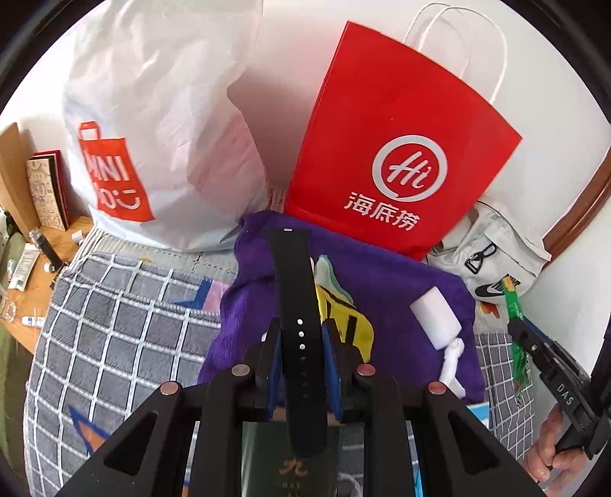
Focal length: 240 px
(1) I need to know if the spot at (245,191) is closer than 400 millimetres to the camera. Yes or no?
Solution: Yes.
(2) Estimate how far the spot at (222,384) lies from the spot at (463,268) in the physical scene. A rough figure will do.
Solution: About 39 centimetres, straight-line.
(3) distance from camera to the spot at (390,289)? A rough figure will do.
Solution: About 31 centimetres.
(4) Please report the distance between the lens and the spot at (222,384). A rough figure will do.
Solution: 7 centimetres from the camera.
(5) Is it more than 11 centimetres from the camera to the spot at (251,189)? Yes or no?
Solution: Yes.
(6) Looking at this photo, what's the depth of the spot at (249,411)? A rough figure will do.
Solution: Roughly 6 centimetres.
